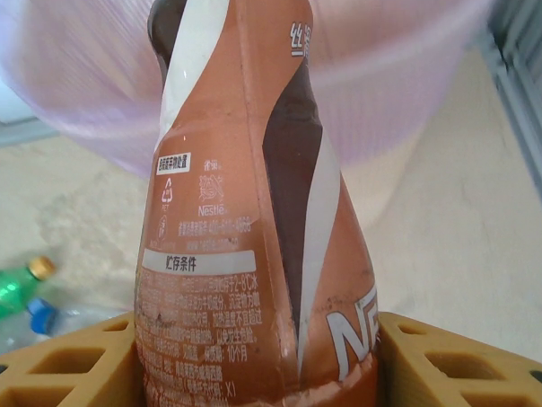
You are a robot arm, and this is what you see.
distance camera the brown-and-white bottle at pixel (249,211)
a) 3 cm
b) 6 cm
b
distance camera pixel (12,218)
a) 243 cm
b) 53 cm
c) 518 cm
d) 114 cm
b
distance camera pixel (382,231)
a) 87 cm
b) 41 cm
b
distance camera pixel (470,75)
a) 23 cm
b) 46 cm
b
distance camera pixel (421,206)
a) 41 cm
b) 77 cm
a
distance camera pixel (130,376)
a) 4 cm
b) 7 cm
b
